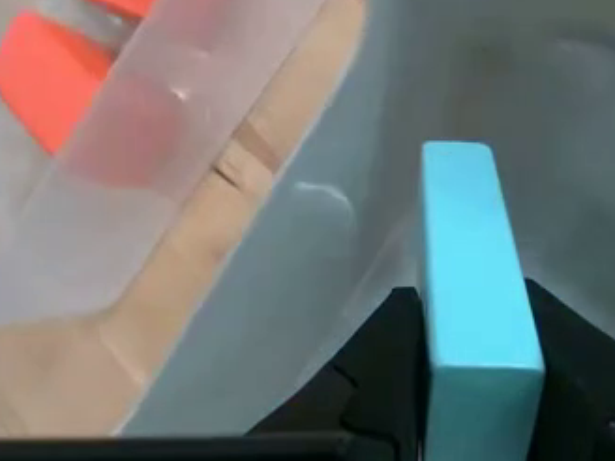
Operator: distance from camera to the light blue bar @ (471, 289) (cm)? A rough figure will do. Number only.
Robot: 8
Operator: Between the spot at (323, 192) and the spot at (589, 366), which is further from where the shot was taken?
Robot: spot at (323, 192)
Operator: Work out which of the spot at (357, 223) and the spot at (449, 298) is closer to the camera.
Robot: spot at (449, 298)
Operator: Camera-to-spot at (537, 92) range (cm)? A rough figure will do. Number only.
Robot: 16
Operator: Is it the spot at (117, 111) or the spot at (158, 175) that's farther from the camera?
Robot: spot at (158, 175)
Operator: How distant is the spot at (323, 192) from the light blue bar @ (471, 289) (cm)? A rough figure will do. Number only.
Robot: 7
Operator: Work out how far the spot at (537, 92) is from the spot at (158, 175). Report lengths in cm. A rough figure will do. Number only.
Robot: 12
